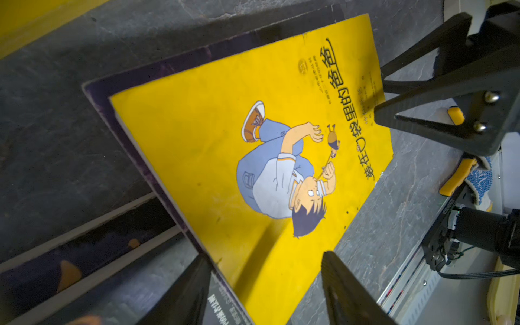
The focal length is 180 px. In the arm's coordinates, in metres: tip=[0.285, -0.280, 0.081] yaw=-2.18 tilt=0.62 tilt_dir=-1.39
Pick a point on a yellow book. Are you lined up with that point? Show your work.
Yellow book: at (224, 158)
Spot straight below the gripper: (254, 257)
Offset right in the picture ≈ -0.016 m
Offset up in the picture ≈ 0.051 m
Picture right, in the arm's axes = (cos(yaw), sin(yaw)) = (cos(-2.18), sin(-2.18)) = (-0.572, -0.820)
Picture up, in the arm's axes = (-sin(yaw), cos(yaw)) = (0.820, -0.572)
Move = offset right × picture right + offset up × picture up = -0.016 × (-0.572, -0.820) + 0.051 × (0.820, -0.572) = (0.051, -0.016) m
Goal = tip + move = (0.285, -0.280) + (0.051, -0.016) = (0.336, -0.296) m
Length of the move = √(0.051² + (-0.016)²) = 0.053 m
Lined up (within 0.02 m)? 0.053 ≥ 0.02, so no
